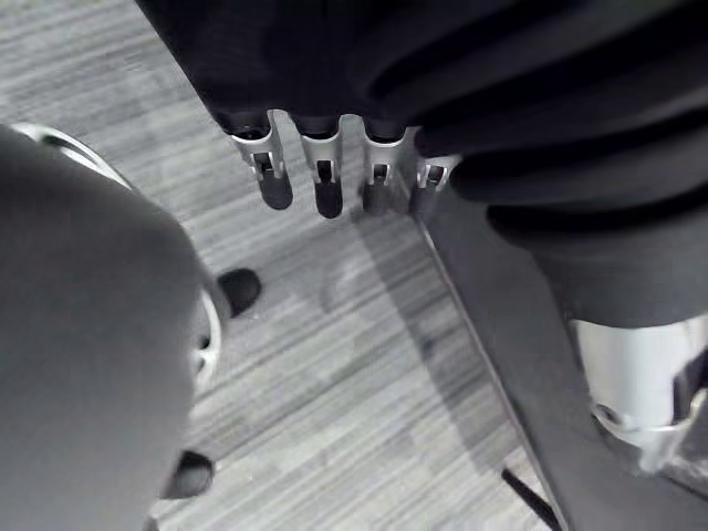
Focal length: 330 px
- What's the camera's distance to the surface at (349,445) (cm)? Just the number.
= 62.5
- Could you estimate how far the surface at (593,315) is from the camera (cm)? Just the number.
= 10.1
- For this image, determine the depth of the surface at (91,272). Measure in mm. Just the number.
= 124
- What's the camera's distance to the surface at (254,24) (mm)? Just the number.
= 61
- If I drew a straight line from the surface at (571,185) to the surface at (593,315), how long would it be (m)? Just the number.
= 0.058
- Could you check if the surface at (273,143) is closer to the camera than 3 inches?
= No.
